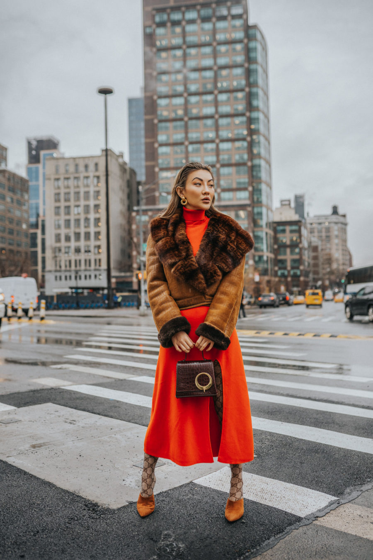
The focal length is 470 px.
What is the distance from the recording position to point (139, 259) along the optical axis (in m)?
28.0

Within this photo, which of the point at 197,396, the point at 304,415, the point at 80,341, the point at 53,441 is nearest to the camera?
the point at 197,396

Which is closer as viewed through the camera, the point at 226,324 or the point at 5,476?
the point at 226,324

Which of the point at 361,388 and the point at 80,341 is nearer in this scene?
the point at 361,388

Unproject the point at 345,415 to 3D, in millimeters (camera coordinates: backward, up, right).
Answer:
(-5160, -1497, 1758)

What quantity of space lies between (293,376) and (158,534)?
17.7ft

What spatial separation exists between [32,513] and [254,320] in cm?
2143

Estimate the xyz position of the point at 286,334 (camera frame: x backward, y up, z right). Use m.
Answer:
(-15.39, -1.81, 3.28)

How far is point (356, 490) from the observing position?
3.17 meters

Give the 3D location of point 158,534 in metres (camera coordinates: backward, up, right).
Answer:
(-2.59, -1.40, -0.16)

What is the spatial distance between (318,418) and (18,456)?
3.06m

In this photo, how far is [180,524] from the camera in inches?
106

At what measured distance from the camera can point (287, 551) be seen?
95.1 inches

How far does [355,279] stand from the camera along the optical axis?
1391 inches

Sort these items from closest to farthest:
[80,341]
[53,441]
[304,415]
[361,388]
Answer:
[53,441]
[304,415]
[361,388]
[80,341]

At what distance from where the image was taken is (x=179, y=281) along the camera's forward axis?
9.45 feet

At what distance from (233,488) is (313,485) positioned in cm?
77

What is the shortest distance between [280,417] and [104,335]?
11.1 meters

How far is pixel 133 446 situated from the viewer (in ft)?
13.2

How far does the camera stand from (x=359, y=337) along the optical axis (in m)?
14.3

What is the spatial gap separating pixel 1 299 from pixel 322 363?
9.07m

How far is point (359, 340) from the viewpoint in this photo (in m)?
13.1

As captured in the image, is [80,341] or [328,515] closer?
[328,515]
